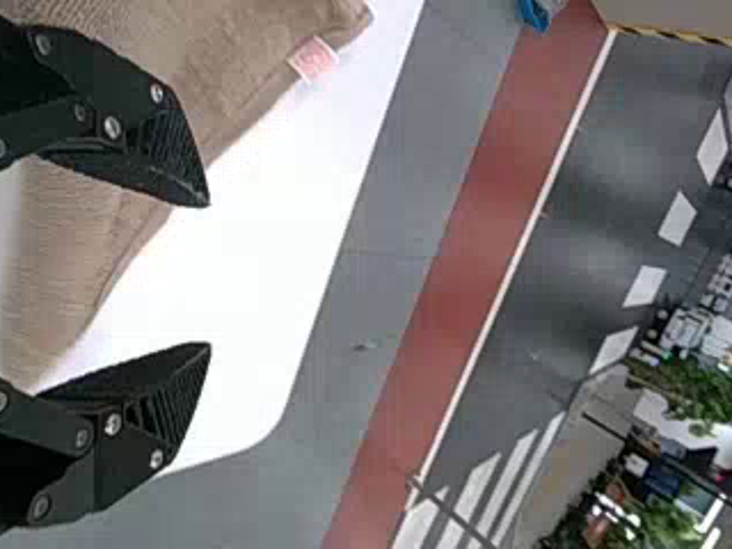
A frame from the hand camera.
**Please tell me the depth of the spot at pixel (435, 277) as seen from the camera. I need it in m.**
2.28 meters

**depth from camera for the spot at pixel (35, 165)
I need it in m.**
0.26 meters

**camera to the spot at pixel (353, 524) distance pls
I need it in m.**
2.78 meters

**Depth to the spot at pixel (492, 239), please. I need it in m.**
2.56 meters

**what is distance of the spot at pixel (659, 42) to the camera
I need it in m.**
3.16 meters

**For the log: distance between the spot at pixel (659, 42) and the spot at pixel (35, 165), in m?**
3.87 meters

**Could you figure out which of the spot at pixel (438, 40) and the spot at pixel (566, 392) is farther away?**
the spot at pixel (566, 392)

